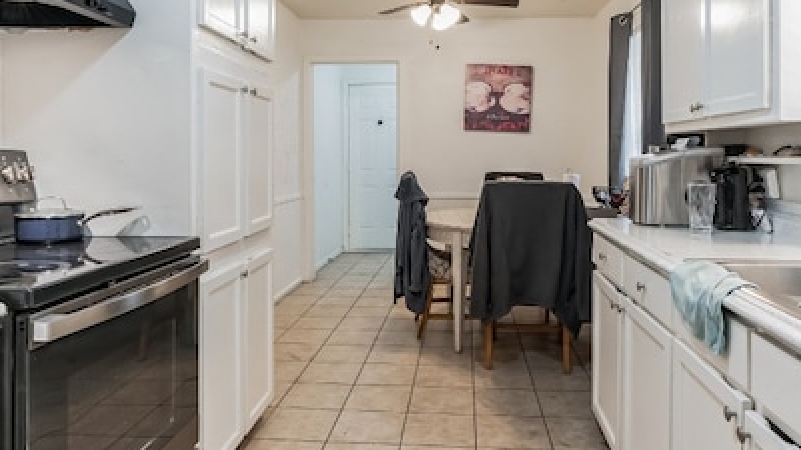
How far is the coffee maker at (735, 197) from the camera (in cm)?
221.1
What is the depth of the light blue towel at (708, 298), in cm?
131.9
